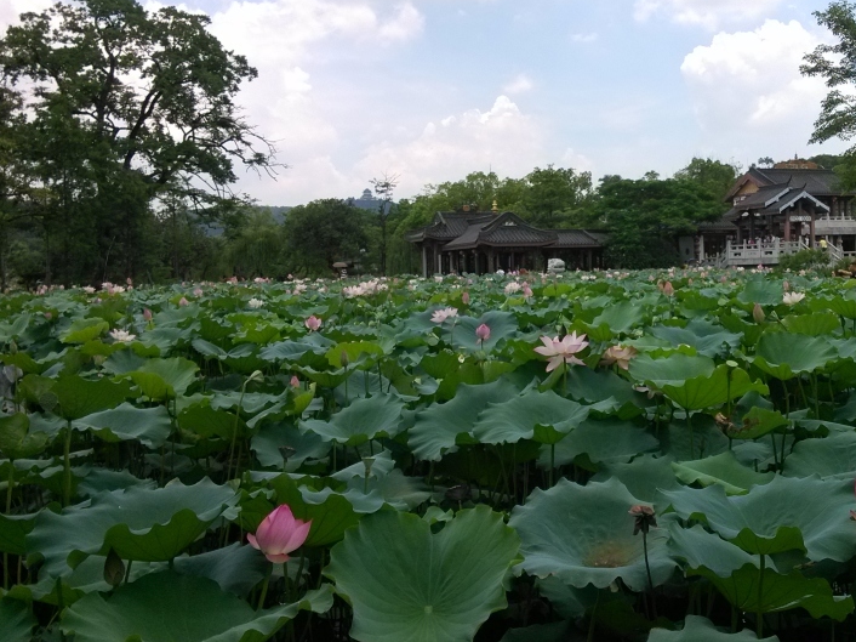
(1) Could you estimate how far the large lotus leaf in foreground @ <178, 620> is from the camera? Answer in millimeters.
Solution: approximately 1825 mm
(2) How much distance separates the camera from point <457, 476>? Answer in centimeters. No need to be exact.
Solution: approximately 220 cm
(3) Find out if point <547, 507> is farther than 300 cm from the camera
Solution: no
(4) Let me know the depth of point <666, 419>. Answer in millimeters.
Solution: approximately 2264 mm
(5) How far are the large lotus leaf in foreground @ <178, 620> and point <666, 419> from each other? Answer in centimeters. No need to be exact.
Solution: approximately 111 cm
